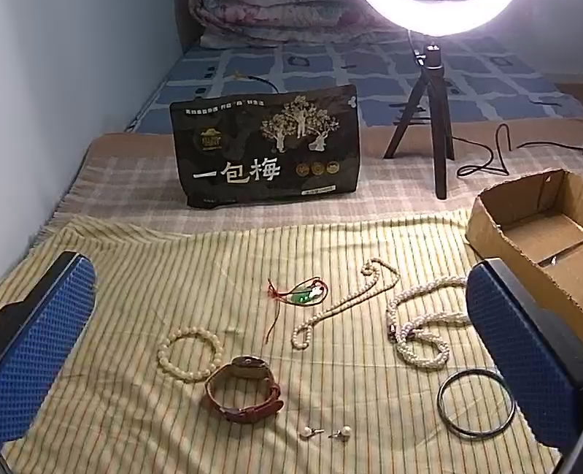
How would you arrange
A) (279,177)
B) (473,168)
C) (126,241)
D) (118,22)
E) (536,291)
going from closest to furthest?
(536,291), (126,241), (279,177), (473,168), (118,22)

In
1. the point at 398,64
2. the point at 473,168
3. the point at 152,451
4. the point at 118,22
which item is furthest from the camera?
the point at 398,64

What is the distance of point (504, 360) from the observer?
0.091 metres

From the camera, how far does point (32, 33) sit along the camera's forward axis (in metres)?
0.484

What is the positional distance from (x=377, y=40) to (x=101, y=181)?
0.970 meters

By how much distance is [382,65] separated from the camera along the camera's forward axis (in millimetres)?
1081

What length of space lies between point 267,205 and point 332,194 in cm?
9.0

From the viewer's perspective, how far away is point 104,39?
0.711 metres

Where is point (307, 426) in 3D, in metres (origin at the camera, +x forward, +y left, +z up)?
(0.352, -0.014, -0.159)

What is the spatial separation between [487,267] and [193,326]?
368 mm

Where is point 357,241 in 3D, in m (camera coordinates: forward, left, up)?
(0.529, -0.077, -0.006)

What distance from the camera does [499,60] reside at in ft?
3.702

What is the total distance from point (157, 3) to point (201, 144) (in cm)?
67.3

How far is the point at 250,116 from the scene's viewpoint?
1.765 ft

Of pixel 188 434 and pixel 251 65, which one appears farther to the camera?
pixel 251 65

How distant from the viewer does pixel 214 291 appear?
47.0 cm

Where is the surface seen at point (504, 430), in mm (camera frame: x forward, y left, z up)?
(326, -176, -173)

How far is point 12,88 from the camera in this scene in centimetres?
46.1

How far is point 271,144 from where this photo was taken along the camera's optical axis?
0.559 m

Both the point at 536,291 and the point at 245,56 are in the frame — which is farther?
the point at 245,56

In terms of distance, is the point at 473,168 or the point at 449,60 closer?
the point at 473,168

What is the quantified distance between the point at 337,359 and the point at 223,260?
18.0cm

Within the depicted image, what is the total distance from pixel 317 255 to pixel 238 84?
0.638 metres
